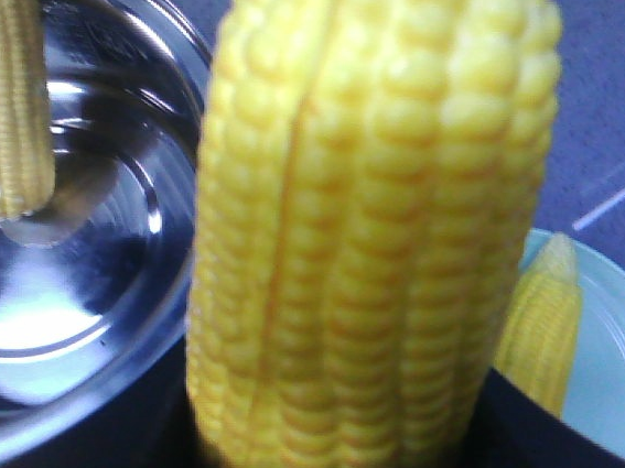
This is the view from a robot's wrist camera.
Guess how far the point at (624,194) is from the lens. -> Estimated at 0.375 m.
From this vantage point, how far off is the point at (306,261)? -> About 0.067 m from the camera.
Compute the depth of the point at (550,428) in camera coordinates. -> 0.076 m.
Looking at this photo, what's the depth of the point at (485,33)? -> It's about 0.060 m away.
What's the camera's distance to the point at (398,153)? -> It's about 0.061 m away.
